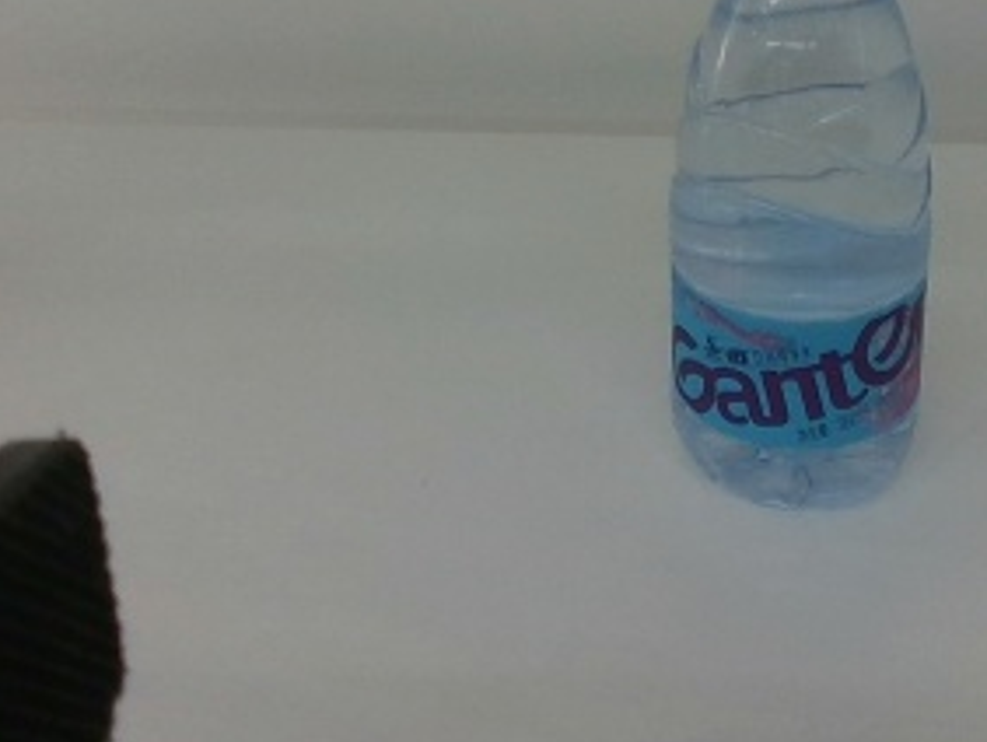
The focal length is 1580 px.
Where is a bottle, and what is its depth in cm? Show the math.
Location: (799, 183)
Edges: (677, 175), (929, 175)
Size in pixels = 929 - 677 = 252 px
Real size ≈ 5.8 cm
Depth = focal length · real size / size in pixels = 1580 · 5.8 / 252 = 36.4 cm
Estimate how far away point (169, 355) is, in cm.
46.9
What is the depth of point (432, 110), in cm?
66.9
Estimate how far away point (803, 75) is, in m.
0.342
